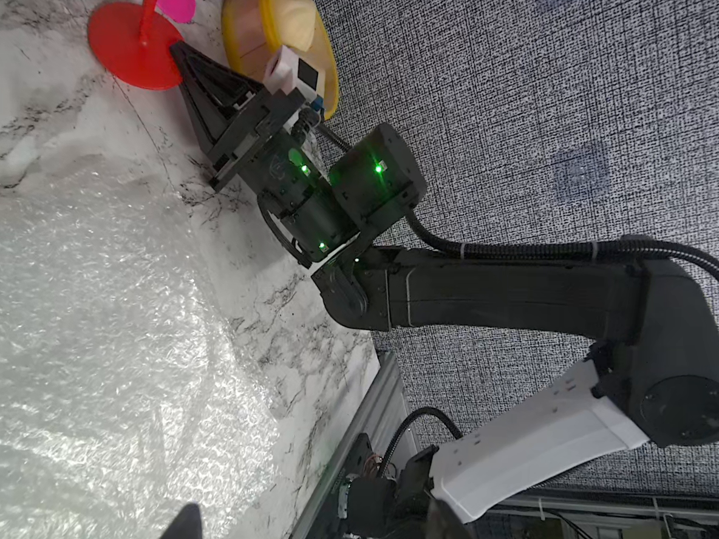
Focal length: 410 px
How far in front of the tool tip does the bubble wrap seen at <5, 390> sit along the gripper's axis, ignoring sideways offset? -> Roughly 109 millimetres.
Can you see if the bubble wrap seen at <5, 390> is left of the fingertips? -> Yes.
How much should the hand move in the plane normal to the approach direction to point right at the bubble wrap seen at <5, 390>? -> 161 millimetres to the left, then 55 millimetres down.
